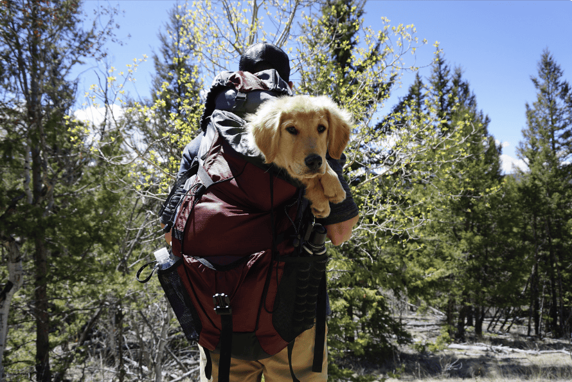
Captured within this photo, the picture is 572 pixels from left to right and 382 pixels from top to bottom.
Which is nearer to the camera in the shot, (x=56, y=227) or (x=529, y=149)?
(x=56, y=227)

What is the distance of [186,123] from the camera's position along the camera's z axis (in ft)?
19.9

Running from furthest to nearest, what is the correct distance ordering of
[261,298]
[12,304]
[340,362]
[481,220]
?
[481,220], [340,362], [12,304], [261,298]

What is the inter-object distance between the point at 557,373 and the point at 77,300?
37.3ft

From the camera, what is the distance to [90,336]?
38.7ft

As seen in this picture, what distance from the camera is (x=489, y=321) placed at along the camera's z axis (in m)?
22.8

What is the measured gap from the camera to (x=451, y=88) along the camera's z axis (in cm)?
2191

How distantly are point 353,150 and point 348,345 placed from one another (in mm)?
4377

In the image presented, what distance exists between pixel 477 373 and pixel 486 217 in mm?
6920

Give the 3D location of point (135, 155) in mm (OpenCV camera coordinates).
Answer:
(-2799, -665, 6547)

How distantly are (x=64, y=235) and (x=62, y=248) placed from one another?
355mm

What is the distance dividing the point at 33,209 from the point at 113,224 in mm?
1562

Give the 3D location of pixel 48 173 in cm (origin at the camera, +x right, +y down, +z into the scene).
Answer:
(-579, -43, 855)

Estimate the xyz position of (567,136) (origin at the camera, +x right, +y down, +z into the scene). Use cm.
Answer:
(1539, -300, 1917)

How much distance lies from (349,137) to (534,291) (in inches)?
907

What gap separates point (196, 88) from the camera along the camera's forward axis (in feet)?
22.3

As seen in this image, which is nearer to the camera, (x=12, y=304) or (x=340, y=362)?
(x=12, y=304)

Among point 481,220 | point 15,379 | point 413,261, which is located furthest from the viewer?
point 481,220

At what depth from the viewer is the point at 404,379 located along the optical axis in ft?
35.9

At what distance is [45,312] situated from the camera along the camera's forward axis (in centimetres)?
718

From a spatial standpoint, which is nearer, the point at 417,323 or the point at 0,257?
the point at 0,257

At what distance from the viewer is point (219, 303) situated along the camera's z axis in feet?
3.73

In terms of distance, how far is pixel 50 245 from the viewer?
666 cm
